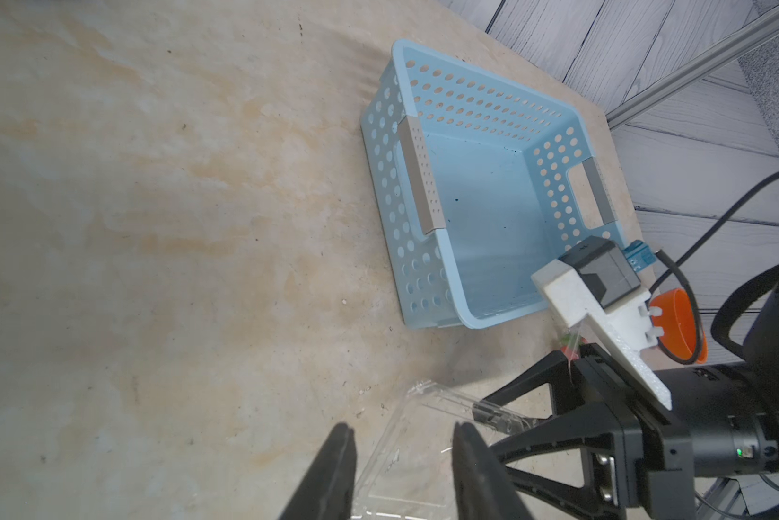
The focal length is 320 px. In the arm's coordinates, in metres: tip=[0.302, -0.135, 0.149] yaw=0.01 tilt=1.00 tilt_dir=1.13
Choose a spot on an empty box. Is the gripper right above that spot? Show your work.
Empty box: at (441, 407)
Spot straight below the gripper: (269, 405)
Error right in the picture ≈ 0.141 m
Error up in the picture ≈ -0.004 m
Picture right, in the arm's axes = (cos(yaw), sin(yaw)) = (cos(0.01), sin(0.01)) = (1.000, 0.010)
Picture up, in the arm's axes = (-sin(yaw), cos(yaw)) = (-0.010, 1.000)
Move = error right × picture right + error up × picture up = 0.141 × (1.000, 0.010) + (-0.004) × (-0.010, 1.000) = (0.141, -0.003) m
Target = tip + move = (0.302, -0.135) + (0.141, -0.003) = (0.443, -0.138) m
Distance to move = √(0.141² + (-0.003)²) = 0.141 m
Lined up (within 0.02 m)? 0.141 ≥ 0.02, so no
